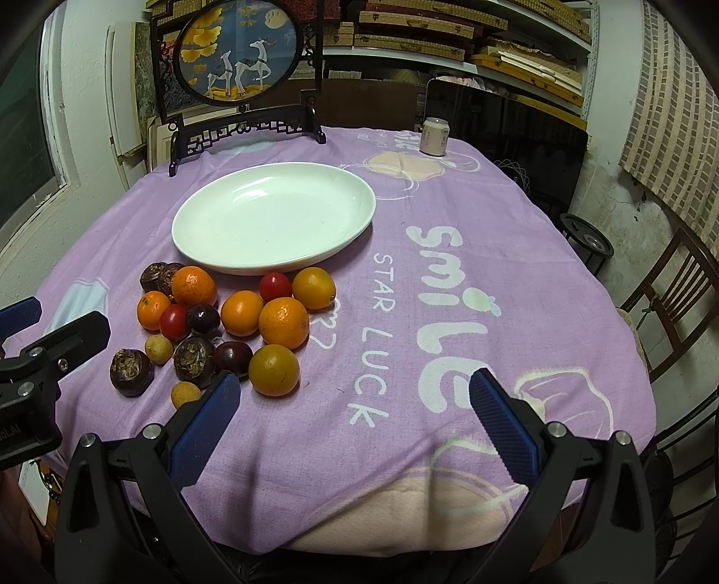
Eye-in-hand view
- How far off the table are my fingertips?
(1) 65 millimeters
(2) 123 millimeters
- 1
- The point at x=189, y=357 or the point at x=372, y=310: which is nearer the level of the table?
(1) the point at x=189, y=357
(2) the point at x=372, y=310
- 2
